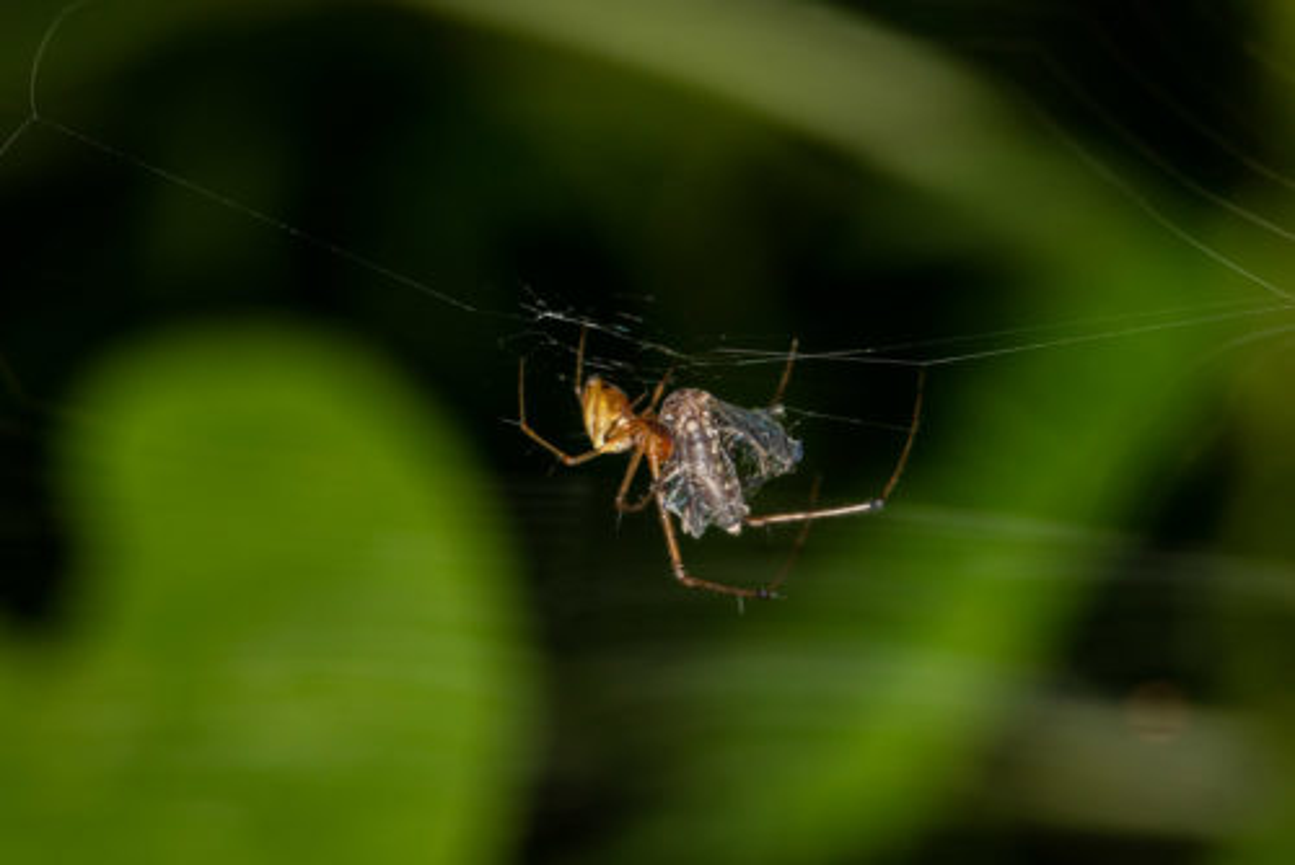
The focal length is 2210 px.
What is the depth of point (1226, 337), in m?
0.081
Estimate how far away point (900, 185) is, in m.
0.083
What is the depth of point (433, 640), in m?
0.078
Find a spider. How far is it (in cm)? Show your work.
Position in the image: (700, 457)
Opposite edges: (519, 405), (876, 508)
Size in pixels = √((876 − 519)² + (508 − 405)²) = 372 px
Actual size ≈ 1.5 cm
Depth = focal length × actual size ÷ size in pixels = 2210 × 1.5 ÷ 372 = 8.9 cm
